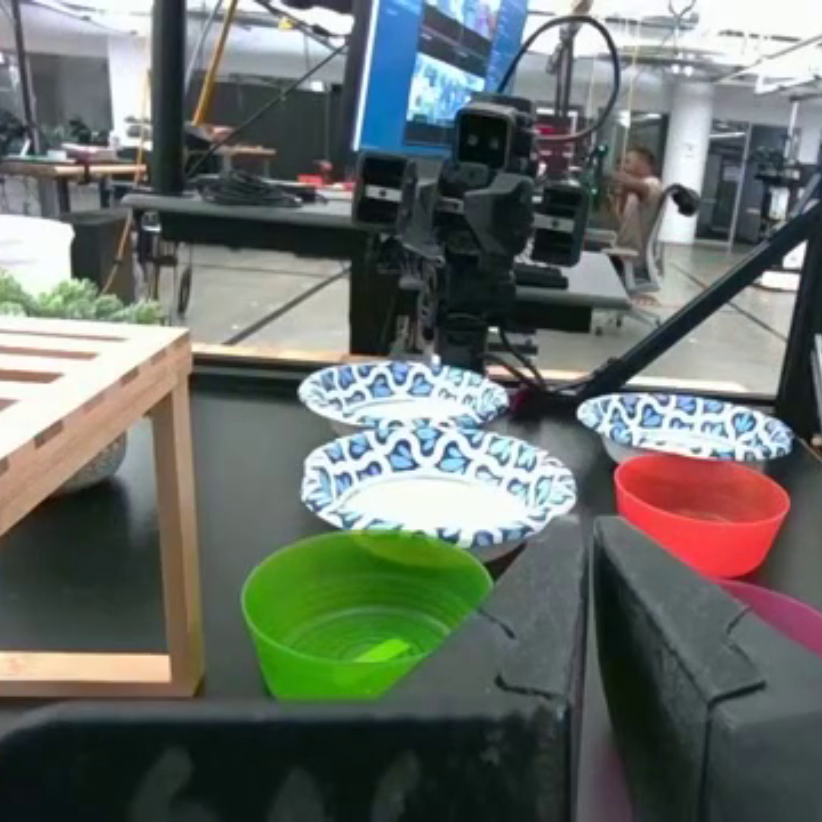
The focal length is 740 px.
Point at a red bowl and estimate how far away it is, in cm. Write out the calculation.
Position in the image: (681, 487)
Edges: (618, 466), (769, 542)
Span in pixels = √((769 - 618)² + (542 - 466)²) = 169 px
Actual span ≈ 12.1 cm
Distance from the camera = focal length · actual span / span in pixels = 740 · 12.1 / 169 = 53.0 cm
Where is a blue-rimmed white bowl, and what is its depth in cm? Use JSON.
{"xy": [466, 487], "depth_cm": 57.3}
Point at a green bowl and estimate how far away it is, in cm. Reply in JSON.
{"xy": [357, 601], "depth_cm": 39.9}
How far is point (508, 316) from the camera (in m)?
0.765
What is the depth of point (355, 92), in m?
0.980
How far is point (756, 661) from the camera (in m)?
0.064
